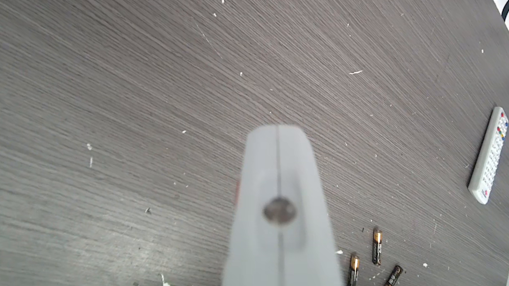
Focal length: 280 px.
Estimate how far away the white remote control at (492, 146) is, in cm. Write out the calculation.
Real size ≈ 18.1 cm
Edge pixels: (476, 198), (503, 112)
Apparent size = √((503 - 476)² + (198 - 112)²) = 90 px
Depth = focal length · real size / apparent size = 280 · 18.1 / 90 = 56.3 cm
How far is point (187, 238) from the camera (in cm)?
24.9
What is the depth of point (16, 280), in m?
0.19
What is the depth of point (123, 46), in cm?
21.7
